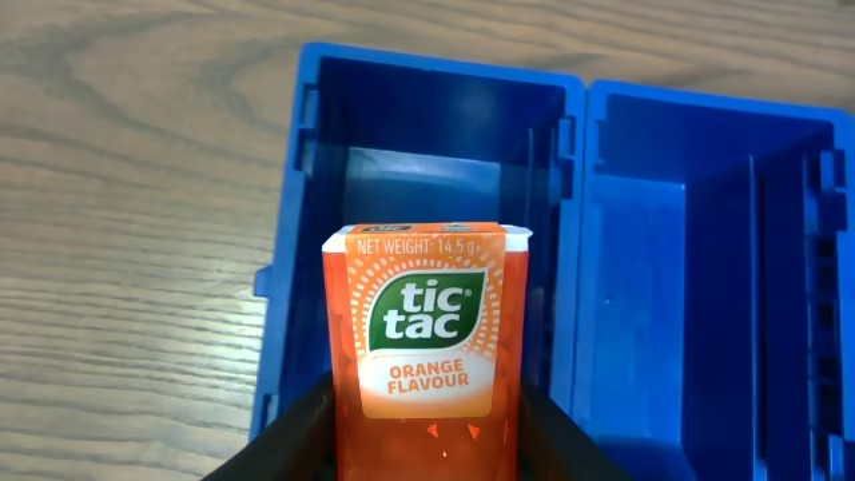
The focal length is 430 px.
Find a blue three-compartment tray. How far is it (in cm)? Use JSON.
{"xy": [672, 187], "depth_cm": 23.0}
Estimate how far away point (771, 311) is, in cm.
17.3
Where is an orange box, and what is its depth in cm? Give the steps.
Location: (425, 279)
Endpoints: (331, 352), (520, 352)
Span in pixels = 520 - 331 = 189 px
Real span ≈ 3.5 cm
Distance from the camera = focal length × real span / span in pixels = 430 × 3.5 / 189 = 8.0 cm
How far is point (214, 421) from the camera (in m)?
0.202
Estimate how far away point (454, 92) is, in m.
0.160
